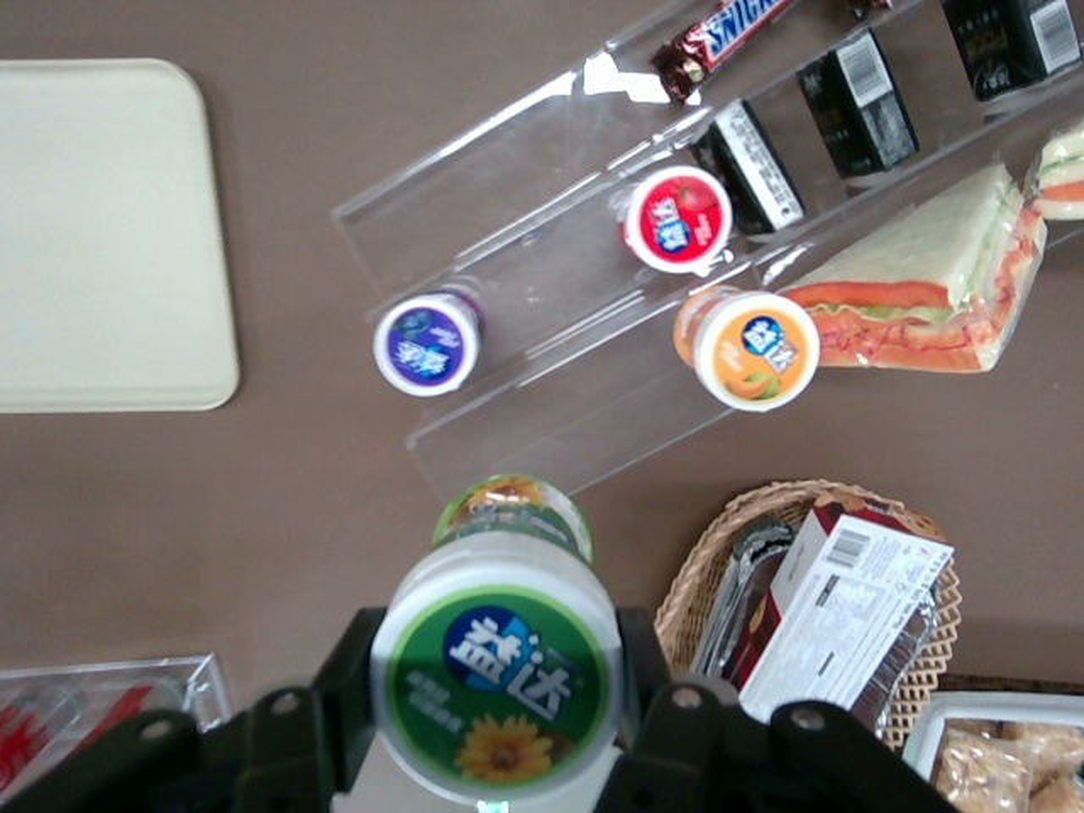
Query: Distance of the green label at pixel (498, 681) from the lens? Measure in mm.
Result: Approximately 135 mm.
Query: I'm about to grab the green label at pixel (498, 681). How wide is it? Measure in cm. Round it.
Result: I'd put it at 5 cm.
